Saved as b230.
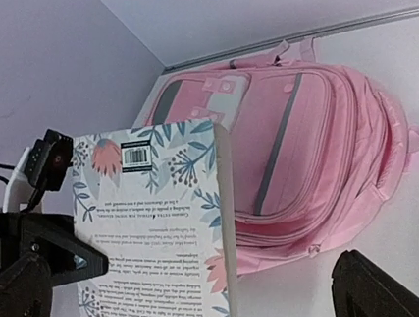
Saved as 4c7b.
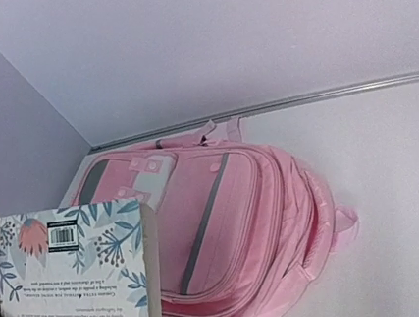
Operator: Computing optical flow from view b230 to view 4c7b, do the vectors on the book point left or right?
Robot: left
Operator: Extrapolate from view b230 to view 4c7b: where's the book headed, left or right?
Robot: left
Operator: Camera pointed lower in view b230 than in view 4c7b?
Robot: yes
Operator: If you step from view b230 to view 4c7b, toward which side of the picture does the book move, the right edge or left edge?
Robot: left edge
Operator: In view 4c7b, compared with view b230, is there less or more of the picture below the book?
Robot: less
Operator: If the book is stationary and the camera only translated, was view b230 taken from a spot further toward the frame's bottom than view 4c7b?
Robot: yes
